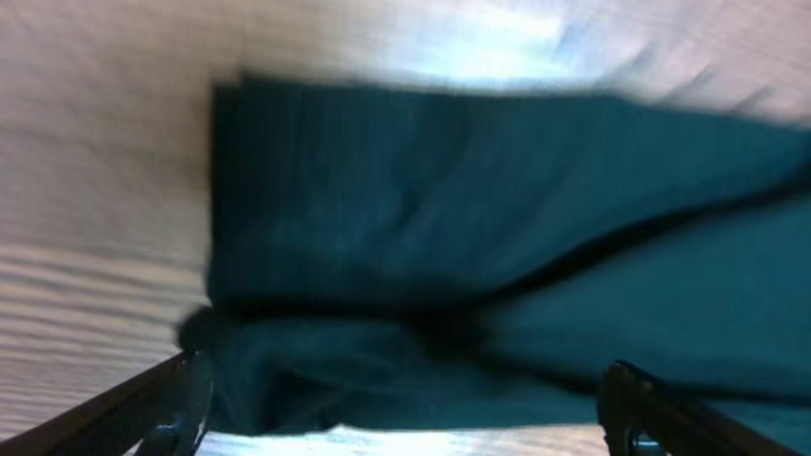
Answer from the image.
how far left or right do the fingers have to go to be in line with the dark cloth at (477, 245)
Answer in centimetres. Just about 2.9 cm right.
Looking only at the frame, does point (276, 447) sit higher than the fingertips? No.
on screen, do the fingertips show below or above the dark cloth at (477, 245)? The fingertips appear below the dark cloth at (477, 245) in the picture.
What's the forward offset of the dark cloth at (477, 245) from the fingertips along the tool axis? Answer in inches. Approx. 3.0 in.
